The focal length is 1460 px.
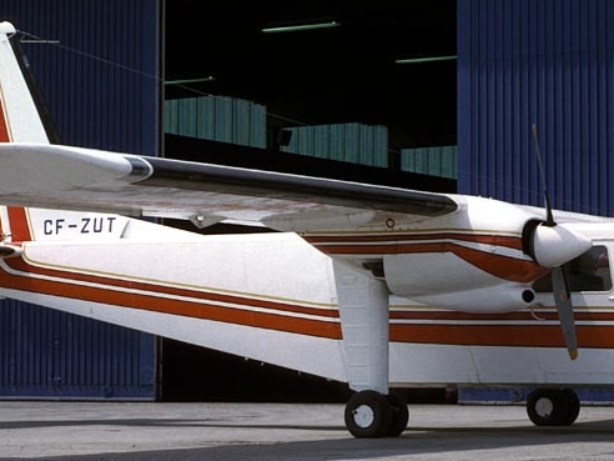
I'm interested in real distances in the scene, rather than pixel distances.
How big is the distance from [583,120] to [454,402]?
7099 mm

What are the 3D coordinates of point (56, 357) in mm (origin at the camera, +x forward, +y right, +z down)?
(29483, -5041, 2567)

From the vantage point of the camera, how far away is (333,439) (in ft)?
53.4

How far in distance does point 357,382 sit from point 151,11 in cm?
1495

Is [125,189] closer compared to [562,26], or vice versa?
[125,189]

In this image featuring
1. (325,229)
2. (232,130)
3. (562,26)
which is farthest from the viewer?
(232,130)

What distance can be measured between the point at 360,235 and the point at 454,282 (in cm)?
118

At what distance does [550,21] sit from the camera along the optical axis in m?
25.5

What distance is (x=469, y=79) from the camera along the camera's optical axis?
26.2m

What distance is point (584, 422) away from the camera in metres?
19.3

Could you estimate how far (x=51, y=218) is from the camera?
66.0 feet

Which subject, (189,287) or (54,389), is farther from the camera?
(54,389)

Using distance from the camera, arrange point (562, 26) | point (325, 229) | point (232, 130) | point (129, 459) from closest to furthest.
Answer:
point (129, 459), point (325, 229), point (562, 26), point (232, 130)

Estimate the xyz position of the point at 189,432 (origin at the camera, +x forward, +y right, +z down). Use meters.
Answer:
(17.82, -1.44, 2.47)

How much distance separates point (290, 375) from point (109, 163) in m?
27.9

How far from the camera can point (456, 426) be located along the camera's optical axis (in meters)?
18.5

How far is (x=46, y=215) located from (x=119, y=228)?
1.03 m

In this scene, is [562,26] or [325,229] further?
[562,26]

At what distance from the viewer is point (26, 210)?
2010 centimetres

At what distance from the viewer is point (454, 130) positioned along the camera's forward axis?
171 feet

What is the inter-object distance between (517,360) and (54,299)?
6.55 metres

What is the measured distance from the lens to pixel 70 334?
2939 centimetres

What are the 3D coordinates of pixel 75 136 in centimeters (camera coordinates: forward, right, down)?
(3019, -476, -193)
